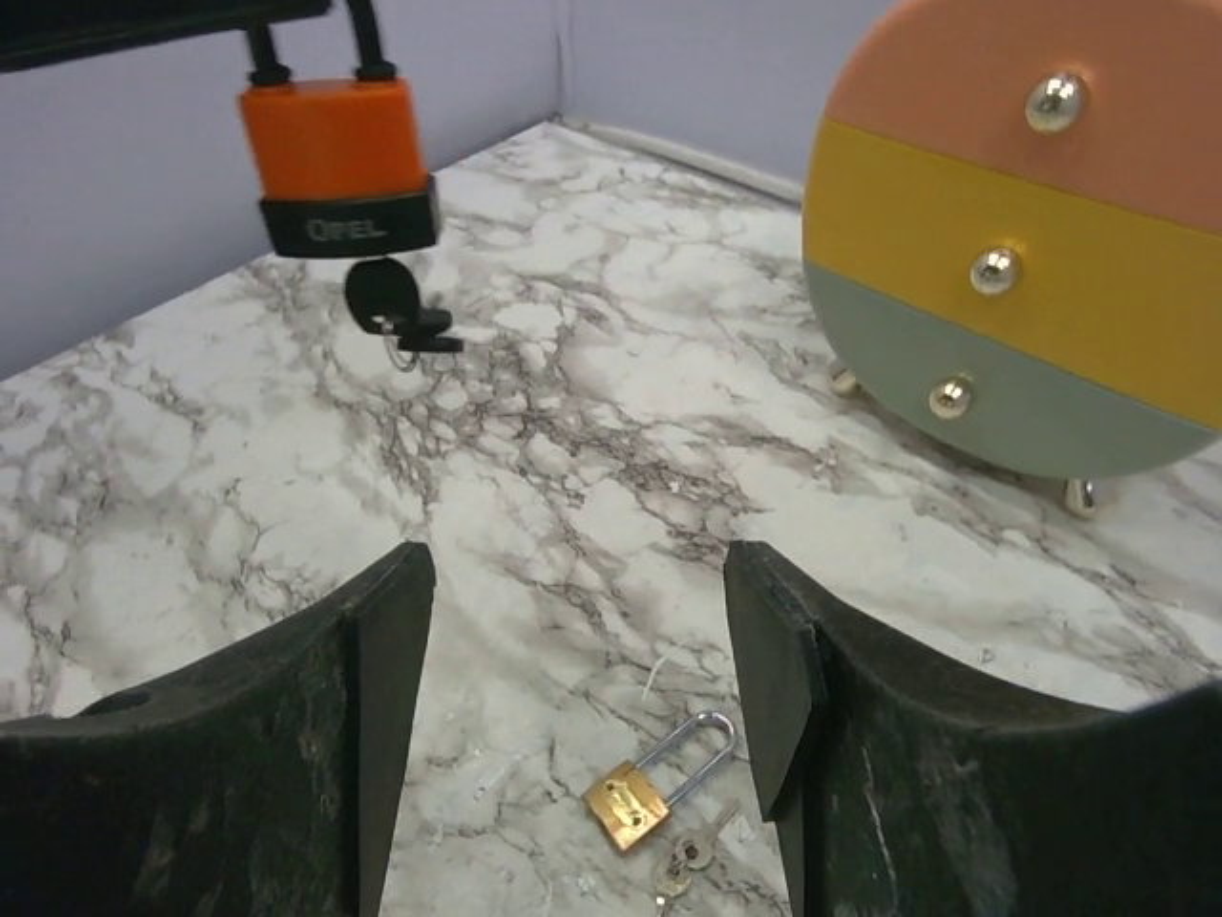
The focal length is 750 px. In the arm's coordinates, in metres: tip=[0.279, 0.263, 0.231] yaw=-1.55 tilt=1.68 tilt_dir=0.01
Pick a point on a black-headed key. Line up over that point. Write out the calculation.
Black-headed key: at (396, 306)
Spot straight below the gripper: (638, 890)
Gap right in the image ≈ -0.057 m
Gap up in the image ≈ 0.099 m
Image right, in the arm's axes = (cos(yaw), sin(yaw)) = (cos(-1.55), sin(-1.55)) = (0.021, -1.000)
Image up, in the arm's axes = (-sin(yaw), cos(yaw)) = (1.000, 0.021)
Move = gap right × image right + gap up × image up = -0.057 × (0.021, -1.000) + 0.099 × (1.000, 0.021) = (0.098, 0.059) m
New position = tip + move = (0.279, 0.263) + (0.098, 0.059) = (0.377, 0.322) m
Length of the move = √(0.098² + 0.059²) = 0.114 m
Lined up before the move (within 0.02 m)? 0.114 ≥ 0.02, so no
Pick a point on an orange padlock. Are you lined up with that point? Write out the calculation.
Orange padlock: at (335, 161)
Spot straight below the gripper: (638, 890)
Gap right in the image ≈ -0.058 m
Gap up in the image ≈ 0.094 m
Image right, in the arm's axes = (cos(yaw), sin(yaw)) = (cos(-1.55), sin(-1.55)) = (0.021, -1.000)
Image up, in the arm's axes = (-sin(yaw), cos(yaw)) = (1.000, 0.021)
Move = gap right × image right + gap up × image up = -0.058 × (0.021, -1.000) + 0.094 × (1.000, 0.021) = (0.093, 0.060) m
New position = tip + move = (0.279, 0.263) + (0.093, 0.060) = (0.372, 0.323) m
Length of the move = √(0.093² + 0.060²) = 0.111 m
Lined up (within 0.02 m)? 0.111 ≥ 0.02, so no
